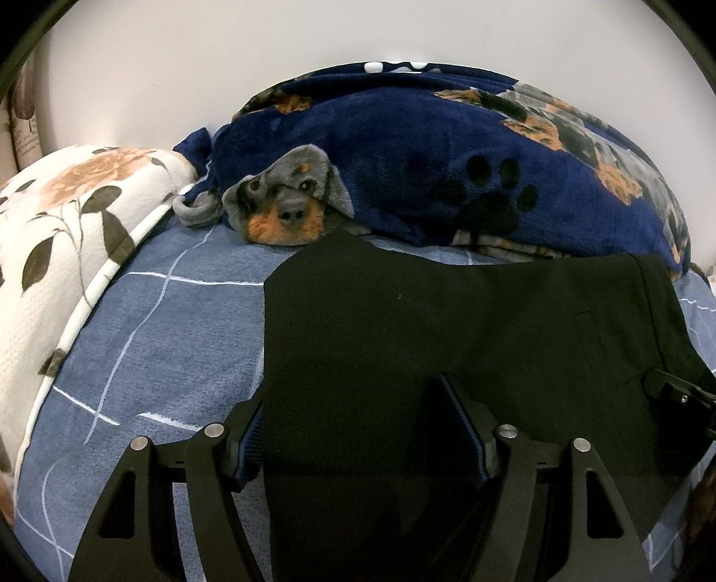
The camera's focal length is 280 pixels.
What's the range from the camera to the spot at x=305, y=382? 9.4 cm
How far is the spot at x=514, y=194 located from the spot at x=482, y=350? 13.0 cm
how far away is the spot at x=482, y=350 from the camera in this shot 12.2 cm
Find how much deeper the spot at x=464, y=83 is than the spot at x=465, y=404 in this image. 12.9 cm
